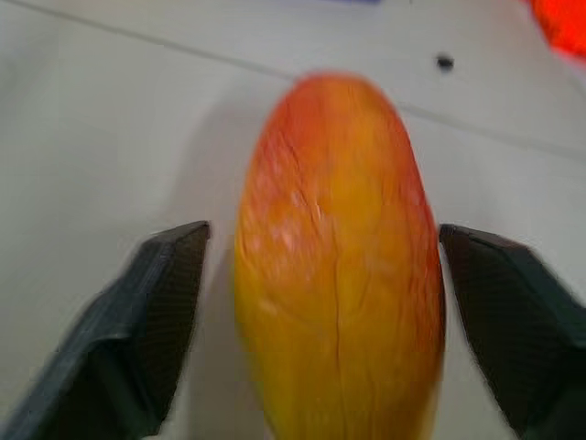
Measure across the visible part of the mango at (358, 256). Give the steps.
True size ≈ 4.3 cm
Edges: (234, 256), (438, 256)
Size in the image = 438 - 234 = 204 px
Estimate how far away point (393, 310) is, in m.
0.066
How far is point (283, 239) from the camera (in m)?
0.070
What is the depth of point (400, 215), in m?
0.077
